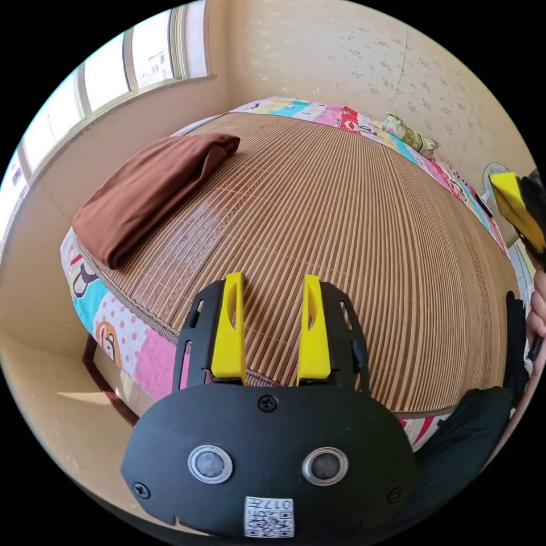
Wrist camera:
How far does the camera sit from pixel [271, 249] (inches)? Answer in a sentence.
=> I'd estimate 8.3 in.
What distance is pixel [362, 287] from the camera at (inches)? Answer in a sentence.
=> The camera is 7.4 in from pixel [362, 287].
What's the spatial distance between pixel [285, 153] and pixel [245, 178] (inches)? Answer in a sentence.
=> My estimate is 6.0 in.
From the camera's point of view, which is nearer: pixel [285, 153] or pixel [245, 178]? Answer in a sentence.
=> That would be pixel [245, 178].
